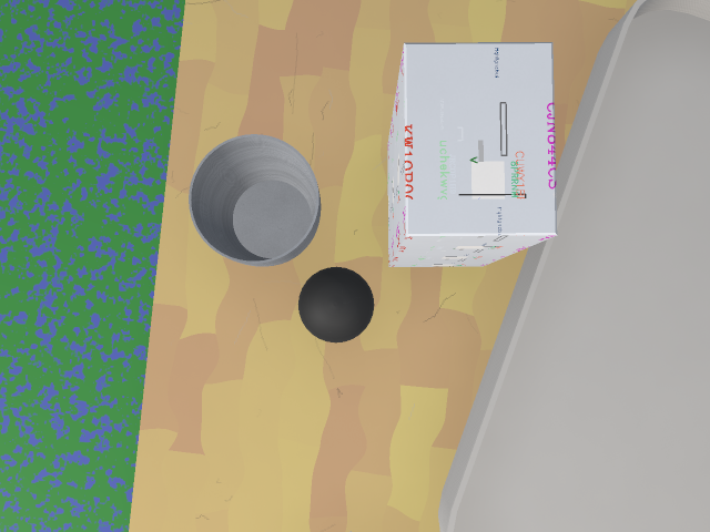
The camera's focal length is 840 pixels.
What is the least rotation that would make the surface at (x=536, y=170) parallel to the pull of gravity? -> ~90 degrees
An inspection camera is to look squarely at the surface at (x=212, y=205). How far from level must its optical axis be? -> ~5 degrees
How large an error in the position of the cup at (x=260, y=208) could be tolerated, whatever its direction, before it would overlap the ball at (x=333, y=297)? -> ~13 mm
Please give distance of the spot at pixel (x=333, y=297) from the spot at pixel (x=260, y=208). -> ~75 mm
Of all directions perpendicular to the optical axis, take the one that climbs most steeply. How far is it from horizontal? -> ~4 degrees
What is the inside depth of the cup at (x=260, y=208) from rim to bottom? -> ~80 mm
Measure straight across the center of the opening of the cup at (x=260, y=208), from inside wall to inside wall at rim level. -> ~57 mm
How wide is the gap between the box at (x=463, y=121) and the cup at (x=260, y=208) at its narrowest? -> ~34 mm
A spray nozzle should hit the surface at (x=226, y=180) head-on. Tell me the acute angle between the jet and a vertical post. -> ~84 degrees
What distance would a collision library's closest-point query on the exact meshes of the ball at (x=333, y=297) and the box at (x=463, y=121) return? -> ~15 mm
